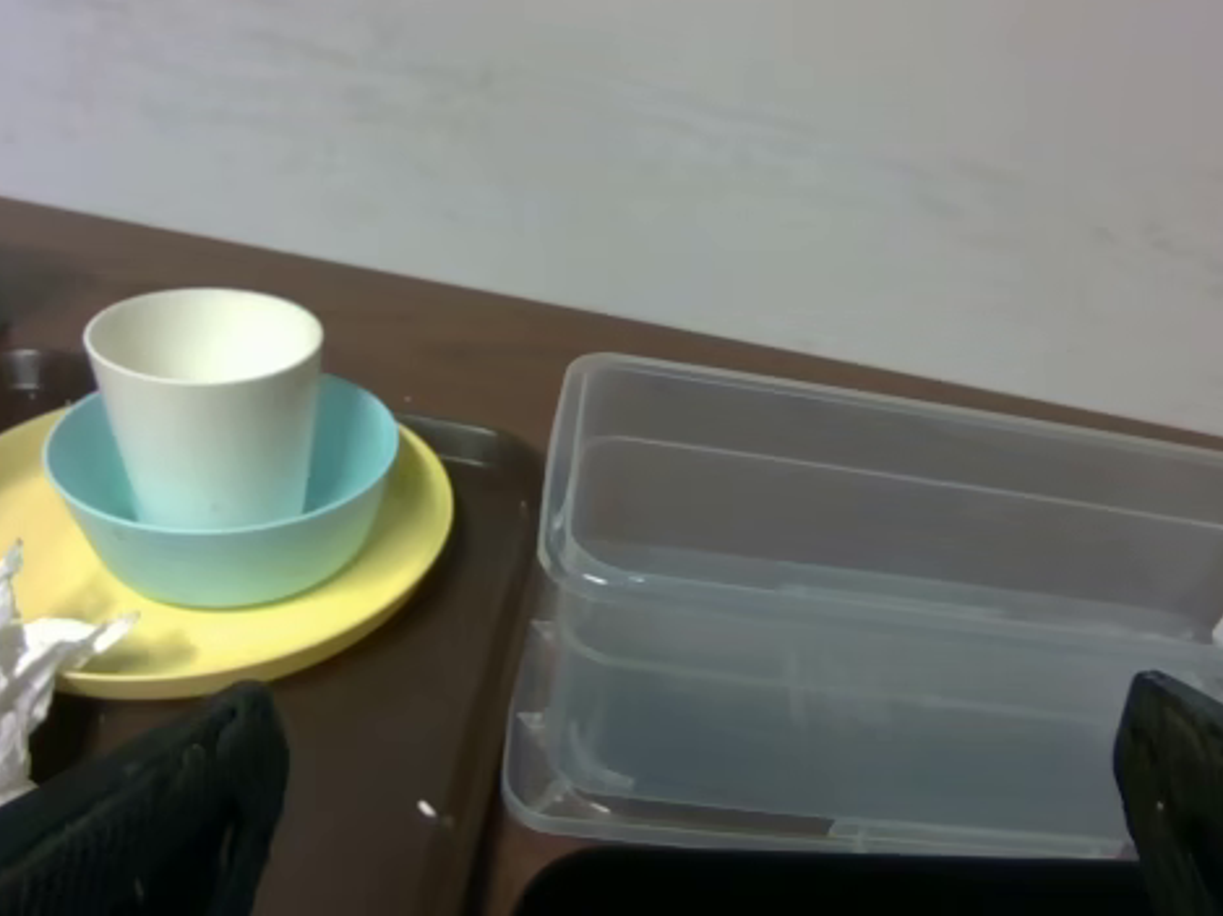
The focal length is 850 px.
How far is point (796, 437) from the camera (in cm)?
34.1
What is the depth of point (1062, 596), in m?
0.40
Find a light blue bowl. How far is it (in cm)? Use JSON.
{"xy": [225, 567], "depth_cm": 29.1}
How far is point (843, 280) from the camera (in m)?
0.59
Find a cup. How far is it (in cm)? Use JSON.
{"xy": [202, 353], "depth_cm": 31.5}
